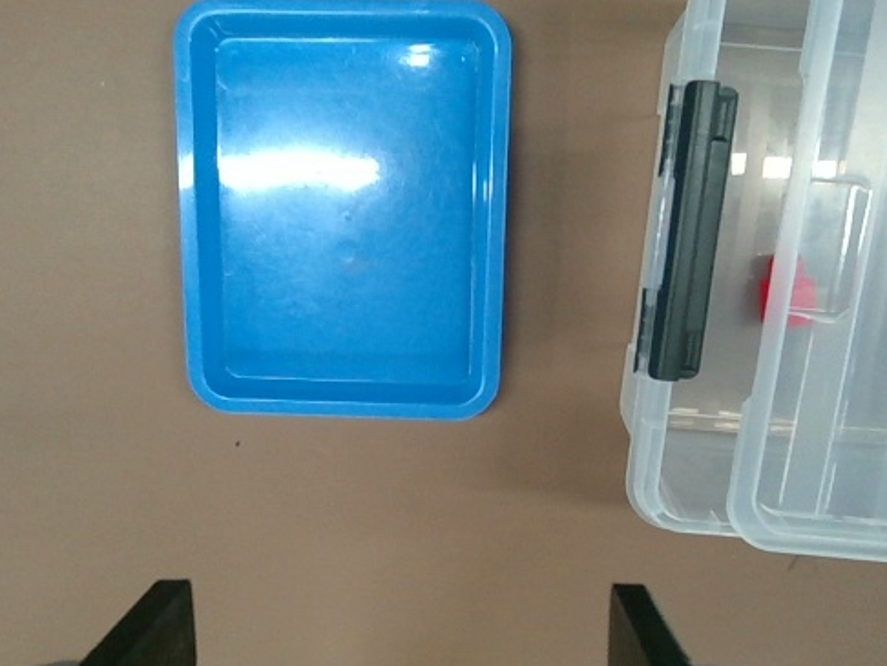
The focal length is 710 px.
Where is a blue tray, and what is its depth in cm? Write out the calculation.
Position in the image: (344, 123)
Edges: (181, 203), (504, 210)
Size in the image = √((504 - 181)² + (210 - 203)²) = 323 px
True size ≈ 26.2 cm
Distance from the camera = focal length × true size / size in the image = 710 × 26.2 / 323 = 57.6 cm
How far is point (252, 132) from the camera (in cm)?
58.3
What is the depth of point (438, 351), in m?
0.613
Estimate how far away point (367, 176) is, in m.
0.588
